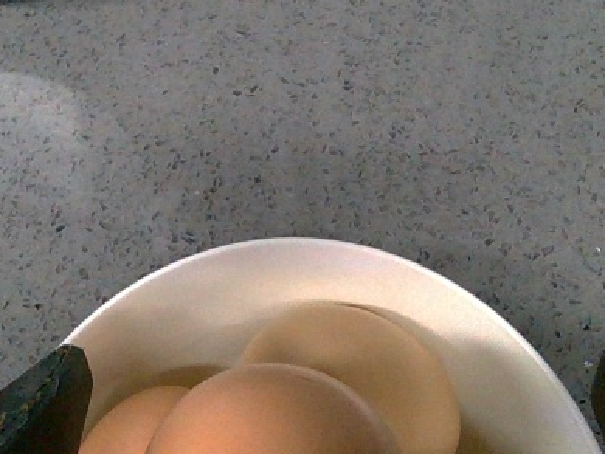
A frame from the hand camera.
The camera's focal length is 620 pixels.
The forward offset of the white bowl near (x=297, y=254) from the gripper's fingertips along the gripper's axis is 4 centimetres.
